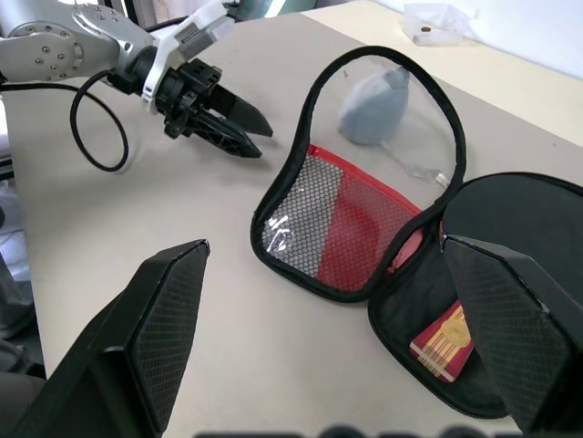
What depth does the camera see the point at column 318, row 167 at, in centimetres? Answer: 31.2 centimetres
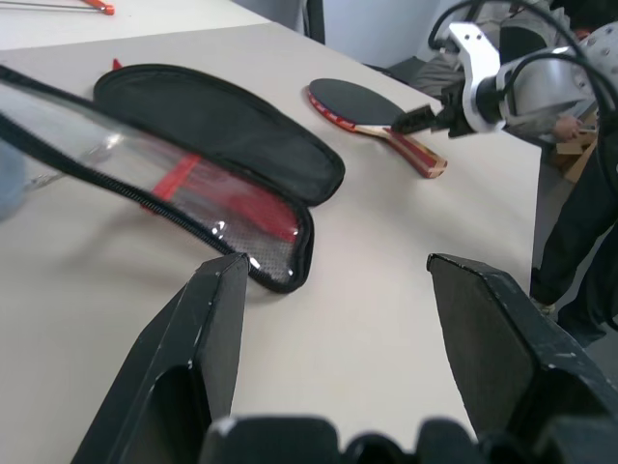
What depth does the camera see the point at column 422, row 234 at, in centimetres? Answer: 36.6 centimetres
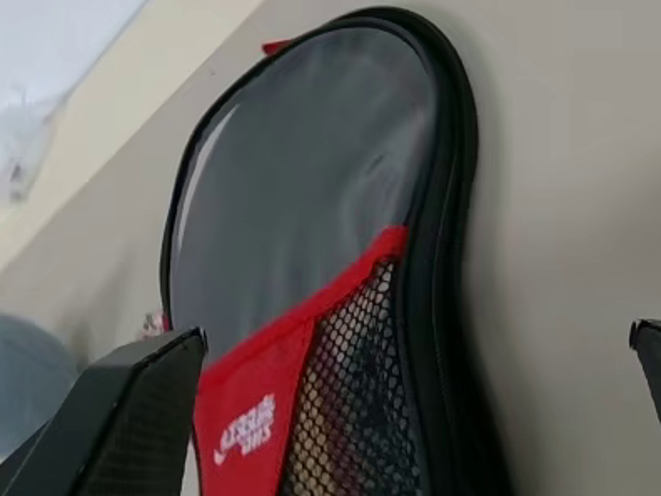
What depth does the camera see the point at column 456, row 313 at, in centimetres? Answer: 20.3 centimetres
